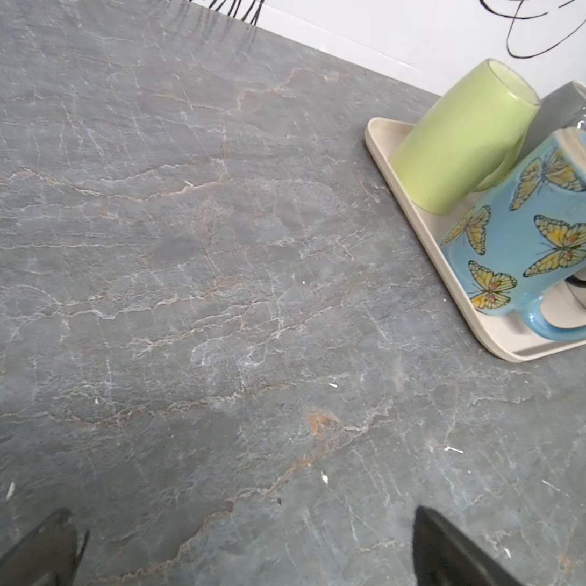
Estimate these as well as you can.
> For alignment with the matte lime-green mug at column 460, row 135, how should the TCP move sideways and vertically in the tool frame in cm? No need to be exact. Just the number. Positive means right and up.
+18, +8
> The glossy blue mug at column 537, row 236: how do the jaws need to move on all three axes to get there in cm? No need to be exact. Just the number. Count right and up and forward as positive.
+21, +2, +20
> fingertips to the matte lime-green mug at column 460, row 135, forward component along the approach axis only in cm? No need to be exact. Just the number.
28
